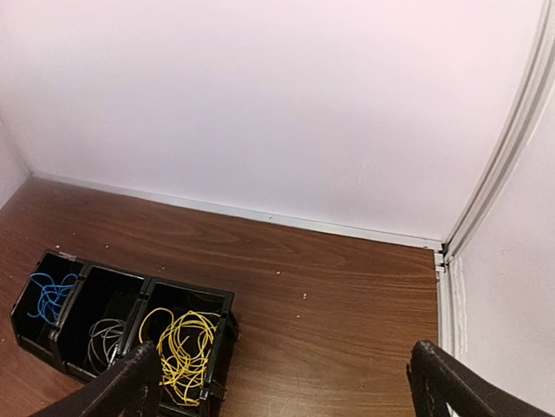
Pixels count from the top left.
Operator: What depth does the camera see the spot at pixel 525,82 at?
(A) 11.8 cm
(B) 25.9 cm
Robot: (B) 25.9 cm
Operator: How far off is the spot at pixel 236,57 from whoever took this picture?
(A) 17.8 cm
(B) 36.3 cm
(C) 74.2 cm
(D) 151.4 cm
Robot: (B) 36.3 cm
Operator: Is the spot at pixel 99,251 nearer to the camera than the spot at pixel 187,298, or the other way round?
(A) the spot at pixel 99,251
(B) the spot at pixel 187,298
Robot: (B) the spot at pixel 187,298
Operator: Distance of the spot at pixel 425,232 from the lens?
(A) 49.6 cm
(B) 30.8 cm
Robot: (A) 49.6 cm
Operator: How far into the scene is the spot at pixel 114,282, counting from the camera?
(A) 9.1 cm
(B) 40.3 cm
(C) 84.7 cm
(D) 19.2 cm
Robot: (B) 40.3 cm
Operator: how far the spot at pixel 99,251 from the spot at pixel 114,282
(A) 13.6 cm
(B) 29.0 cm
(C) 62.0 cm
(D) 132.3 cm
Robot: (A) 13.6 cm
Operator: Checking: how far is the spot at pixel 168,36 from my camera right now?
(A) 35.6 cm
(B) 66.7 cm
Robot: (A) 35.6 cm
